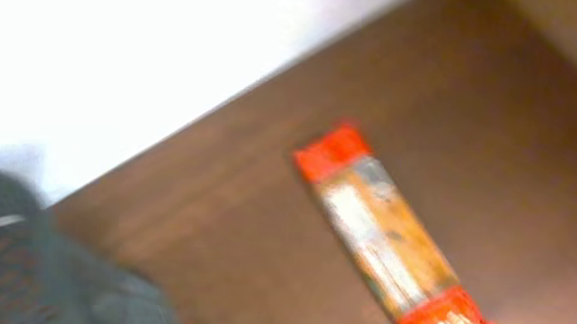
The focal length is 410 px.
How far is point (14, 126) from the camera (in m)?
0.459
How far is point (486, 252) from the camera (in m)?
0.471
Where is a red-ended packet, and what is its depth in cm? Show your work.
Position in the image: (413, 283)
Endpoints: (360, 267), (424, 229)
Span in the image = √((424 - 360)² + (267 - 229)²) = 74 px
Real span ≈ 8.4 cm
Distance = focal length × real span / span in the image = 410 × 8.4 / 74 = 46.5 cm
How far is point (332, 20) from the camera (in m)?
0.570
